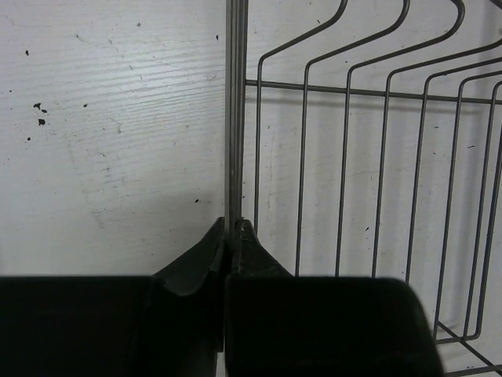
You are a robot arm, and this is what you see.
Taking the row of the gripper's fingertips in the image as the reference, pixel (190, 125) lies above it.
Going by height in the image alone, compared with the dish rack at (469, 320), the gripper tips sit higher.
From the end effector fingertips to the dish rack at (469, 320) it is 266 mm.
